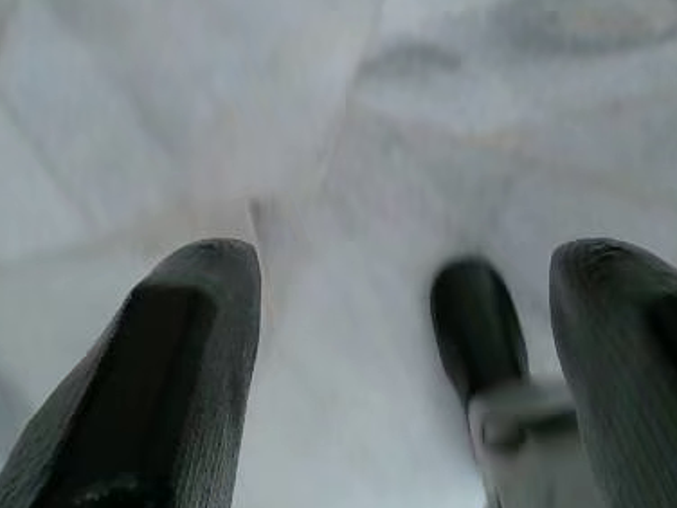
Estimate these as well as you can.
Is the spot at x=200, y=13 or is the spot at x=609, y=357 the farther one from the camera? Reply in plain English. -> I'd go with the spot at x=200, y=13.
How far back from the lens is the spot at x=38, y=56? Reply in plain English. -> Somewhere near 704 mm.
How far back from the lens is the spot at x=427, y=505? Reply in plain English. -> Looks like 659 mm.
I want to know how far the spot at x=501, y=98 is from the camera. Reply in plain English. -> The spot at x=501, y=98 sits about 639 mm away.
Give me the range from the camera to the spot at x=321, y=433. Reply in plain English. -> It's about 667 mm away.
How far back from the lens is the spot at x=647, y=114? Reply in plain English. -> Roughly 625 mm from the viewpoint.
